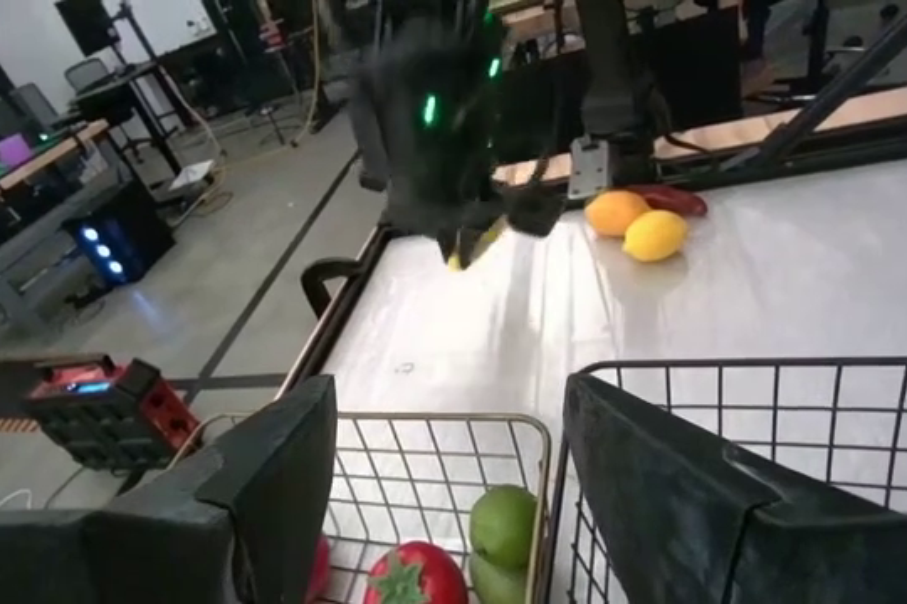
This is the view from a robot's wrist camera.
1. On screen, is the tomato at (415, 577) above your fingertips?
No.
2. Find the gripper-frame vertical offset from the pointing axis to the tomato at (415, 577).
21.8 centimetres down.
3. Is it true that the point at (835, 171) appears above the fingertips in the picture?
Yes.
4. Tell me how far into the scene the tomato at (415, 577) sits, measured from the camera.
~33.7 centimetres.
